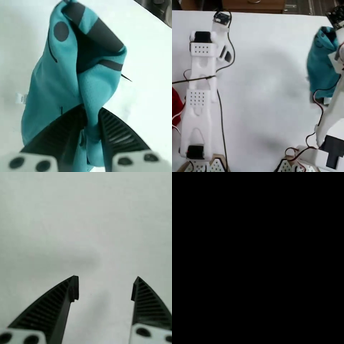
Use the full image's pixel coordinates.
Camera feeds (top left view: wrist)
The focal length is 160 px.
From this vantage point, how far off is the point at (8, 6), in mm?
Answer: The point at (8, 6) sits about 295 mm away.
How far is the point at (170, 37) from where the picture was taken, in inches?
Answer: 17 in from the camera.
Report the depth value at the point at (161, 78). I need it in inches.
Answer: Approximately 16 in.
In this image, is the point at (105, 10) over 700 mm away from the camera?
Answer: no
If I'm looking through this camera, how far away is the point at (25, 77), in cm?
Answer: 29 cm, roughly.
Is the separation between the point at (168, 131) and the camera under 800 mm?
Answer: yes
